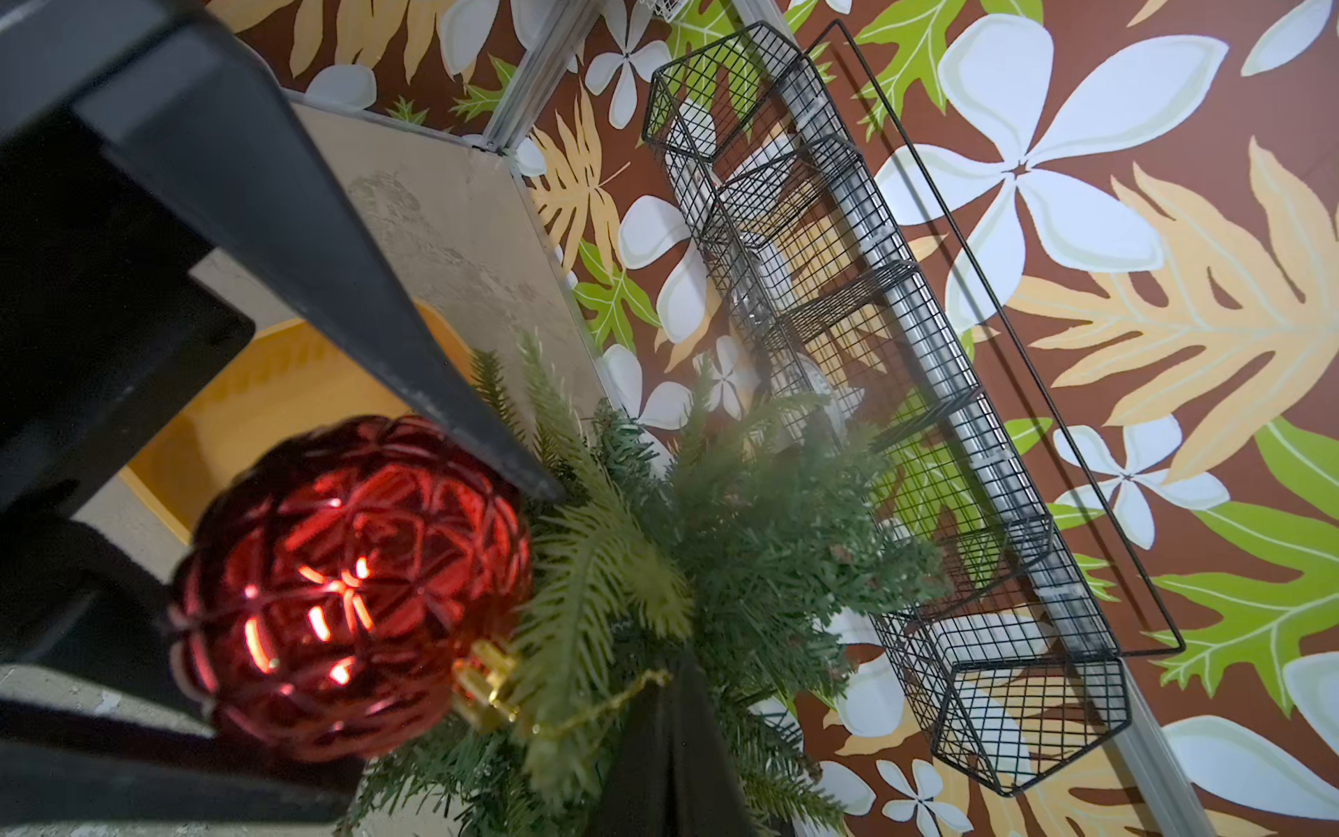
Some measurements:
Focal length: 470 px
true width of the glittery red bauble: 1.7 inches
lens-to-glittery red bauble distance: 2.7 inches
